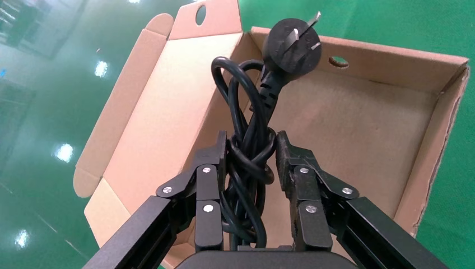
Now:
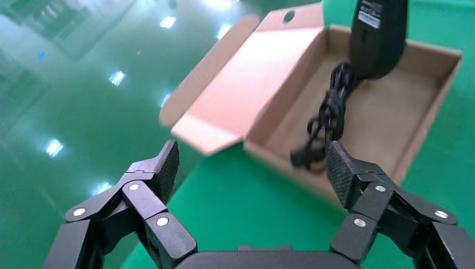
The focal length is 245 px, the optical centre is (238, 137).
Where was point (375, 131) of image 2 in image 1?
hidden
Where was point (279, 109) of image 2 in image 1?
hidden
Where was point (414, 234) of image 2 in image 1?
on the gripper
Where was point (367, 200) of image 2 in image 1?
on the gripper
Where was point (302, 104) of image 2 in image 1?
hidden
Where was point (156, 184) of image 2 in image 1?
on the gripper
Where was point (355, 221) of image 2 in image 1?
on the gripper
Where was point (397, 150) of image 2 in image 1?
hidden
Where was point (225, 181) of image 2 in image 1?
out of view
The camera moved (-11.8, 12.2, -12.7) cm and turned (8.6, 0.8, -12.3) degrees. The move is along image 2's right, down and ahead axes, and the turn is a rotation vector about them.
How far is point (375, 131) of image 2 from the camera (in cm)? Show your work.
In image 1: hidden, so can't triangulate
Depth by eye ≈ 35.0 cm
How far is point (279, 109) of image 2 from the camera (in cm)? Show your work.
In image 1: hidden, so can't triangulate
Depth by eye ≈ 39.0 cm
